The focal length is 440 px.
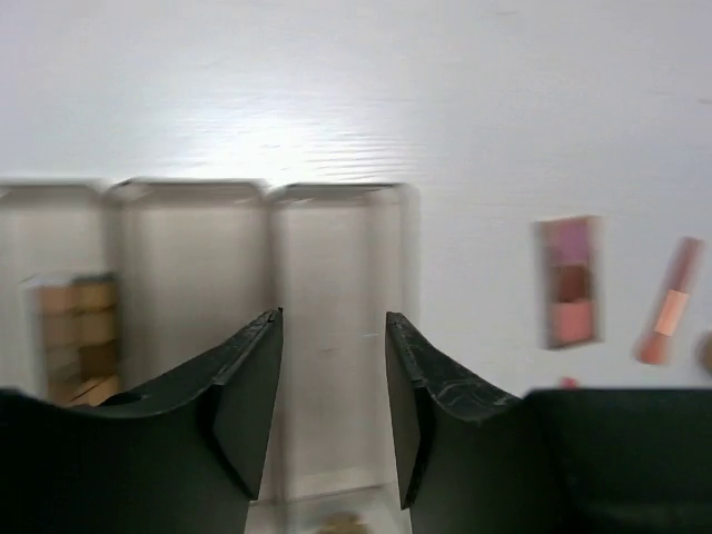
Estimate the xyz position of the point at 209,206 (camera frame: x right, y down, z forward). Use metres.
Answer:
(-0.089, -0.042, 0.280)

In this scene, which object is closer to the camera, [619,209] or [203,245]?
[203,245]

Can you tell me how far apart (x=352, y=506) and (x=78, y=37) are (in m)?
0.359

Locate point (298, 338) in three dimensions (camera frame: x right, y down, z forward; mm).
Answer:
(-34, 47, 305)

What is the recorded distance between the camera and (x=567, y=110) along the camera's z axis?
341mm

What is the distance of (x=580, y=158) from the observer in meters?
0.349

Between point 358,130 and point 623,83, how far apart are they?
230 millimetres

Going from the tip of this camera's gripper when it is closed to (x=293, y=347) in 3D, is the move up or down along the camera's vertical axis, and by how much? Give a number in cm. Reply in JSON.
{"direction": "down", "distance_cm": 3.6}

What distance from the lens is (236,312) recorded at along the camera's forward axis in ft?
0.959

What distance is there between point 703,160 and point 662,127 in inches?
2.17

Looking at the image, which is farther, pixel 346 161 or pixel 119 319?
pixel 346 161

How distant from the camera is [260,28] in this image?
277 millimetres

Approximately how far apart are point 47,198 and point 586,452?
0.992 feet

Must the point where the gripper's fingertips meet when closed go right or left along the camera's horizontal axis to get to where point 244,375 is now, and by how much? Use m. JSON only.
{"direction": "left", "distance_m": 0.018}

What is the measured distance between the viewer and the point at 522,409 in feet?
0.127

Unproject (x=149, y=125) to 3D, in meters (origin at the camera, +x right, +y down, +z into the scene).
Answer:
(-0.122, -0.090, 0.267)

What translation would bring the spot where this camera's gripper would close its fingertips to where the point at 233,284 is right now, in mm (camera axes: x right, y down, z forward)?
(-70, -8, 140)

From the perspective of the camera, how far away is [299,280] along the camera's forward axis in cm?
30.1

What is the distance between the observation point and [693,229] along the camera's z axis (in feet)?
1.271

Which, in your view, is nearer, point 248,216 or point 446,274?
point 248,216

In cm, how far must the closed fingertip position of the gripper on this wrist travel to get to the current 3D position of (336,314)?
16.1

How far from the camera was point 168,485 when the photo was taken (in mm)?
61

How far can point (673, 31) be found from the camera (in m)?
0.359

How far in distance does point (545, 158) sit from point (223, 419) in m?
0.335

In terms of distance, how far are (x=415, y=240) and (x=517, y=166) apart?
0.333 ft

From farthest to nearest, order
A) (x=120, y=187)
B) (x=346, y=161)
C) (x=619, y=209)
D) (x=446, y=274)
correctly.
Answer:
(x=619, y=209) → (x=446, y=274) → (x=346, y=161) → (x=120, y=187)

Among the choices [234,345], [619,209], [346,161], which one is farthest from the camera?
[619,209]
